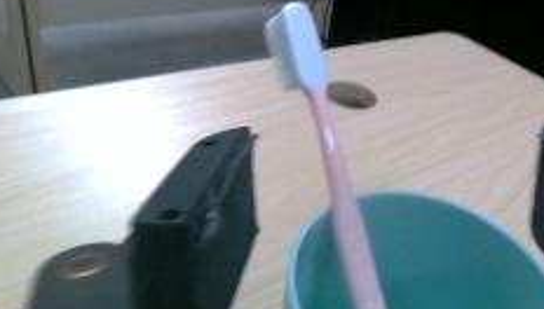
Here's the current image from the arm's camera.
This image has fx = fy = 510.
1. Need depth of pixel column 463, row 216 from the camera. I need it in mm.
177 mm
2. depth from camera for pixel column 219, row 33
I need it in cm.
195.4 cm
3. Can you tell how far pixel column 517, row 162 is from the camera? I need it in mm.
392 mm
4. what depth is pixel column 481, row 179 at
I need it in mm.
368 mm
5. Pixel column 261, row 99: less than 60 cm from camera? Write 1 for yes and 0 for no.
1
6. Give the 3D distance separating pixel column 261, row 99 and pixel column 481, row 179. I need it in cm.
18.7 cm
